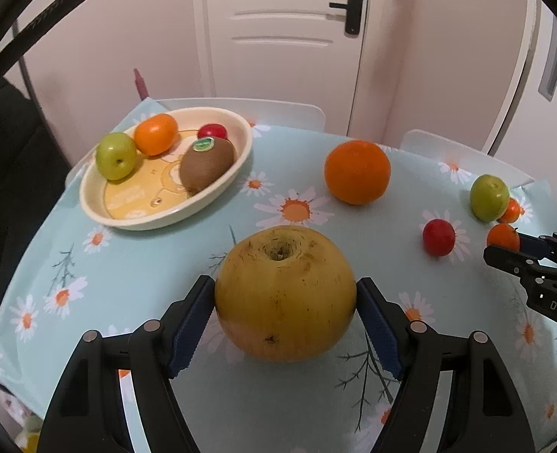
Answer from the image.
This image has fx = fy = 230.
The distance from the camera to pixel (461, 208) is 20.6 centimeters.
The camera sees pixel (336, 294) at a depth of 9.2 centimeters.
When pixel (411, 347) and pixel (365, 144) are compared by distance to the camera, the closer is pixel (411, 347).
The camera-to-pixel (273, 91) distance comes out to 104.9 centimeters.
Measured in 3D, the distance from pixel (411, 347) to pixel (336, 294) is 3.8 centimeters.
